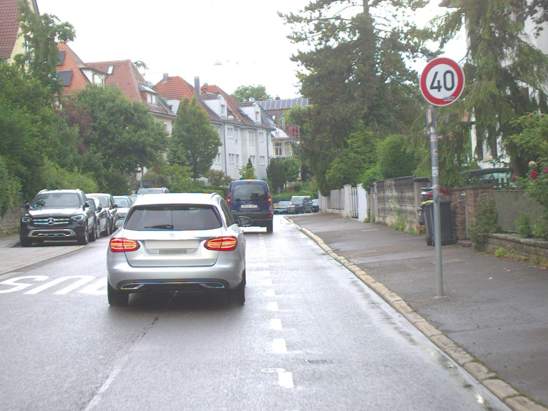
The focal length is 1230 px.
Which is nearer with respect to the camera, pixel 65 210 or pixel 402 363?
pixel 402 363

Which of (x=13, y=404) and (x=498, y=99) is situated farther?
(x=498, y=99)

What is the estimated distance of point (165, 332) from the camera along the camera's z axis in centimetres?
1288

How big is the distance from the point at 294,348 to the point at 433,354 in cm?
133

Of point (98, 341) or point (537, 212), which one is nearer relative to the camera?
point (98, 341)

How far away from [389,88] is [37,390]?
184 feet

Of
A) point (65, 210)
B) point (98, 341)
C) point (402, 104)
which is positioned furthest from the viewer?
point (402, 104)

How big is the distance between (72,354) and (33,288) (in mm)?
7424

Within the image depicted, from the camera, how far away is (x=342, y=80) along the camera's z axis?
6204 cm

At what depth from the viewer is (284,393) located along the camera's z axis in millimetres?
9042

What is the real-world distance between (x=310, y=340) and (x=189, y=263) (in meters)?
3.10

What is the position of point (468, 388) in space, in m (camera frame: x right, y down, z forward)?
(1.44, 1.35, 9.13)

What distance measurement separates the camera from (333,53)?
61648 millimetres

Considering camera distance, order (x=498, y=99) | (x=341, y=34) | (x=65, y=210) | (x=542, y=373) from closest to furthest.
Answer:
(x=542, y=373), (x=498, y=99), (x=65, y=210), (x=341, y=34)

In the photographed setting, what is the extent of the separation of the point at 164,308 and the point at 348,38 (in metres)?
48.0

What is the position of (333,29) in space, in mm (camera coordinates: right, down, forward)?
(2965, -8650, 60826)

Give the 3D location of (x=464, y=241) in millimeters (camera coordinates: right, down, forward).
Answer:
(3832, 717, 24768)

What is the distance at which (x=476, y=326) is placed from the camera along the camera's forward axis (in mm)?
12282

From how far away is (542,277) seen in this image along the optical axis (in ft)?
51.7

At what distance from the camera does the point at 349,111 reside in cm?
6051

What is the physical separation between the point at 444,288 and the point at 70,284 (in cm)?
610

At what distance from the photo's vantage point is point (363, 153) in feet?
195

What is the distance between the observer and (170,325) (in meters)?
14.5
